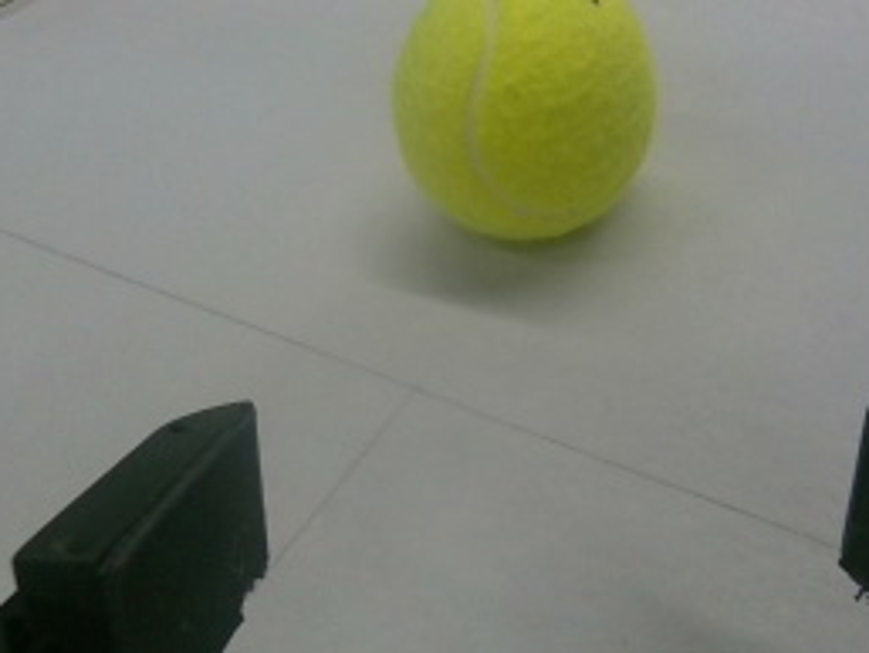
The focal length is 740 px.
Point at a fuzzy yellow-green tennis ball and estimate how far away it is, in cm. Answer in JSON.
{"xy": [525, 93], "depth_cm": 15.9}
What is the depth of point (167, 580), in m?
0.071
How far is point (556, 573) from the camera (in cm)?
14.2
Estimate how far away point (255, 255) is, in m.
0.223
